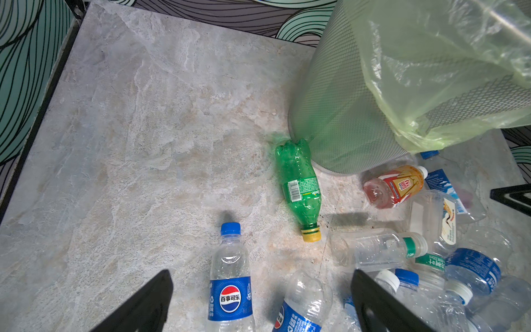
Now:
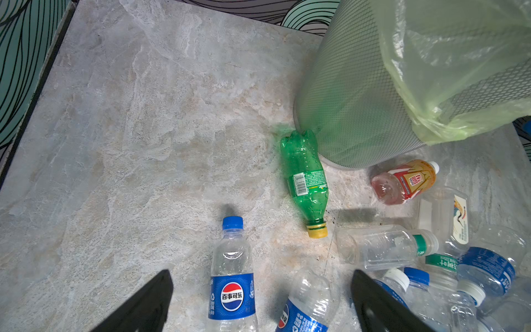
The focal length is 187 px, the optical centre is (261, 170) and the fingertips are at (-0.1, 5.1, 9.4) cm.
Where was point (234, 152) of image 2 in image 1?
[232, 160]
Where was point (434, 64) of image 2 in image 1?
[407, 85]
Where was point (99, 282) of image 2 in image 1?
[103, 287]
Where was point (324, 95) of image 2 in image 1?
[316, 106]
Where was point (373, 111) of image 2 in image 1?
[361, 122]
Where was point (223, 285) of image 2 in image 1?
[222, 288]
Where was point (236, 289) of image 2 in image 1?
[234, 291]
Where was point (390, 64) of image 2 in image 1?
[371, 84]
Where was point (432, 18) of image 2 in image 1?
[403, 46]
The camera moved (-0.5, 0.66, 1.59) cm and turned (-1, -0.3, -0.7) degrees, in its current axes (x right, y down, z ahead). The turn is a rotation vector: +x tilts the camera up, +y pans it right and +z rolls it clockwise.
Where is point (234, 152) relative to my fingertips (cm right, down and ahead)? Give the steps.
Match in image 1: (232, 160)
Lens distortion: small
Corrected for the turn = (232, 160) rotated by (1, 0.3, 0.7) degrees = (233, 156)
Shift in y = 156 − 152 = 4 px, too small to triangulate
Depth by eye ≈ 33.1 cm
Right of the camera = (x − centre x) × depth ÷ focal length = (234 − 261) × 33.1 ÷ 187 = -4.8 cm
Down from the camera = (y − centre y) × depth ÷ focal length = (152 − 170) × 33.1 ÷ 187 = -3.2 cm
From the fingertips = (right, down, depth) − fingertips = (-4.8, -3.2, 33.1) − (-0.1, 5.1, 9.4) = (-4.7, -8.3, 23.7) cm
Between the fingers? no
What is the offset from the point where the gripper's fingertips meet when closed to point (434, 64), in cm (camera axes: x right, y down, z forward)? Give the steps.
Match in image 1: (407, 85)
Lens distortion: small
Corrected for the turn = (407, 85) rotated by (1, 0.3, 0.7) degrees = (411, 82)
Shift in x = 411 − 434 = -23 px
Pixels from centre = 411 − 261 = 150 px
Depth = (focal length × move right − pixels from centre × move ahead) ÷ shift = (187 × (-0.5) − 150 × 1.59) ÷ (-23) = (-93.5 − 238.5) ÷ (-23) = -332 ÷ (-23) = 14.4 cm
Right of the camera ≈ 13.4 cm
Down from the camera ≈ -7.7 cm
From the fingertips = (right, down, depth) − fingertips = (13.4, -7.7, 14.4) − (-0.1, 5.1, 9.4) = (13.5, -12.8, 5.0) cm
Between the fingers? no
